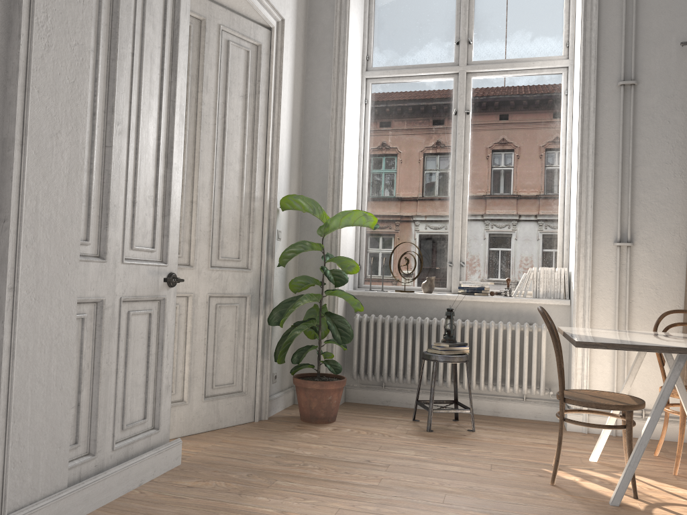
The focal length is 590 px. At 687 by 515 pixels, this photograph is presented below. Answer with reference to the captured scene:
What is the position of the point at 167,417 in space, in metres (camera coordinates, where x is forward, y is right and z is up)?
(3.14, -0.93, -0.82)

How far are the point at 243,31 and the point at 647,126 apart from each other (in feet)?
9.60

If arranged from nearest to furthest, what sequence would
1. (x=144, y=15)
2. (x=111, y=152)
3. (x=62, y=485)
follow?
(x=62, y=485), (x=111, y=152), (x=144, y=15)

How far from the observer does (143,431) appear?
2.97 metres

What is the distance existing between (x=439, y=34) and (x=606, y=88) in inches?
61.2

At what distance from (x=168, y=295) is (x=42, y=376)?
3.03ft

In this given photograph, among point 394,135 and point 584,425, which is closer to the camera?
point 584,425

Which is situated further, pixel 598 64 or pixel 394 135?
pixel 394 135

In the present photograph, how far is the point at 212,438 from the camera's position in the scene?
146 inches

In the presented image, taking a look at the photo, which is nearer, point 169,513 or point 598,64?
point 169,513

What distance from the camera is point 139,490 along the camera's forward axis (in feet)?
9.12

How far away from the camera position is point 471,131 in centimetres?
508

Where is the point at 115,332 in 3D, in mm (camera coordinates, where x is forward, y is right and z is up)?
(2703, -1035, -317)

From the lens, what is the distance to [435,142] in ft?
16.9

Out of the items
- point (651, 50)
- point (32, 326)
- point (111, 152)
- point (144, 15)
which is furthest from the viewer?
point (651, 50)

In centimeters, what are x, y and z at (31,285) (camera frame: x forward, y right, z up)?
(219, -115, -9)

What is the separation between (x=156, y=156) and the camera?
9.88 ft

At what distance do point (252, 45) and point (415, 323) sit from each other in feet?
7.96

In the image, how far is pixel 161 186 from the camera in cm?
306

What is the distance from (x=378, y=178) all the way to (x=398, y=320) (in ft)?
4.32

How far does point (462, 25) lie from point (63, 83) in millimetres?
3736

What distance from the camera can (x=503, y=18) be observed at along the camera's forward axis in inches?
199

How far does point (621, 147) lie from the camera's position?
13.9 feet
